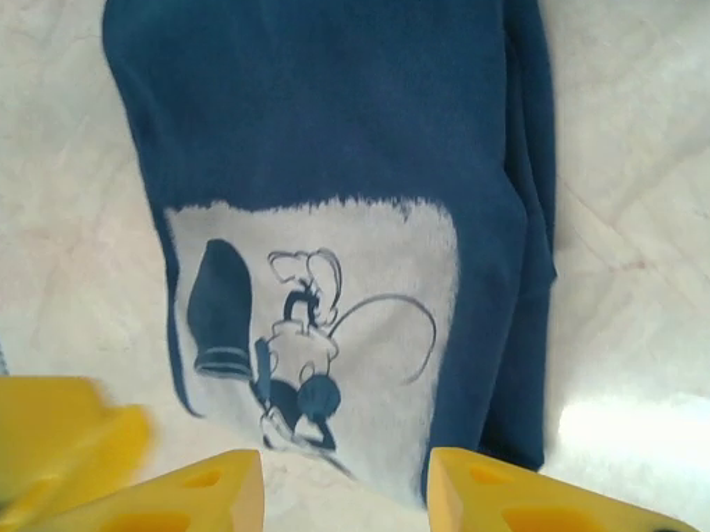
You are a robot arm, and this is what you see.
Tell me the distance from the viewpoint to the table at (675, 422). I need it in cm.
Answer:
Around 18.9 centimeters.
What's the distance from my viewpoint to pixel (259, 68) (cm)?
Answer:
Somewhere near 22.6 centimeters.
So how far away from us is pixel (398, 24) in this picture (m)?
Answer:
That's 0.185 meters.
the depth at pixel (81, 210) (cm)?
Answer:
Pixel (81, 210) sits about 39.1 centimeters away.
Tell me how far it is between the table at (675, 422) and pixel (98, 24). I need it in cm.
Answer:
That's roughly 35.4 centimeters.
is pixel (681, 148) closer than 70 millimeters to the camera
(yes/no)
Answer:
no
